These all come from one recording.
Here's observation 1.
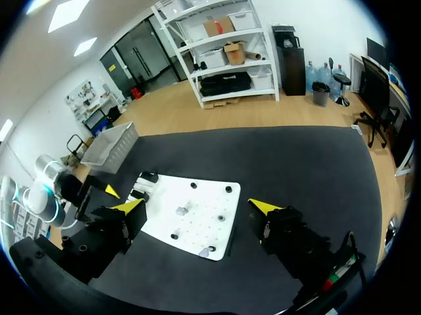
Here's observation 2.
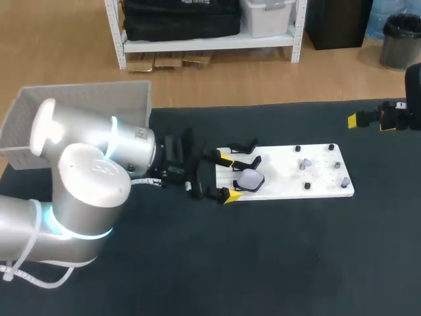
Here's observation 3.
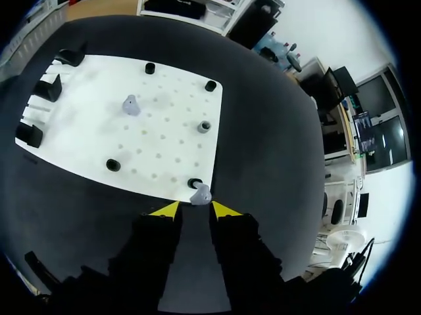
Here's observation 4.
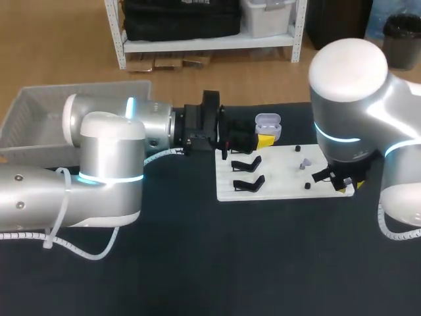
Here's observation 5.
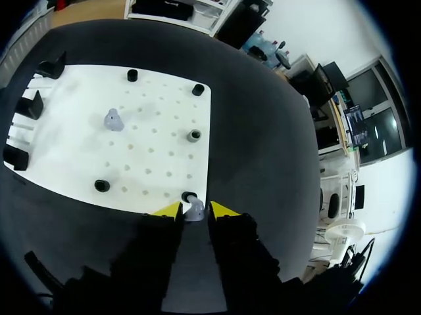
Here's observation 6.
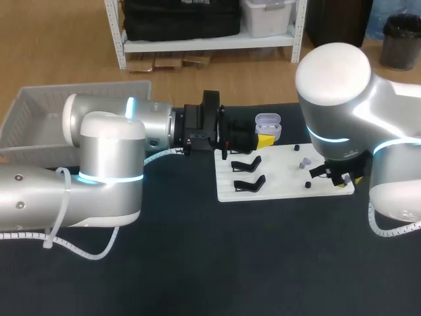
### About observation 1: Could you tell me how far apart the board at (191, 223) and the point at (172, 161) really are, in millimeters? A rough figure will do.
197

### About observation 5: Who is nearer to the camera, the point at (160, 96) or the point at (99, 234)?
point at (99, 234)

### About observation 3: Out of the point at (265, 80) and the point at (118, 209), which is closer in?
point at (118, 209)

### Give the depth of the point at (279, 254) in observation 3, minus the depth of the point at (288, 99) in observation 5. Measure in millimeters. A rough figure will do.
-112

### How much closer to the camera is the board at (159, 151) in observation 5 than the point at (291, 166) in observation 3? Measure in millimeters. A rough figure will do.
86

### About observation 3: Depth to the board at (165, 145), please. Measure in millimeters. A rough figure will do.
138

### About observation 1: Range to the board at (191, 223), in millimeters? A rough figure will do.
253

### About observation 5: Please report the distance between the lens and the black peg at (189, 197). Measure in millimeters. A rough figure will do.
121

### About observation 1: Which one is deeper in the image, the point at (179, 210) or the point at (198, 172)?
point at (198, 172)

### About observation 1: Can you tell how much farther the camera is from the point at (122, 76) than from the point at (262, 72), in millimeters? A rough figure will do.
2285

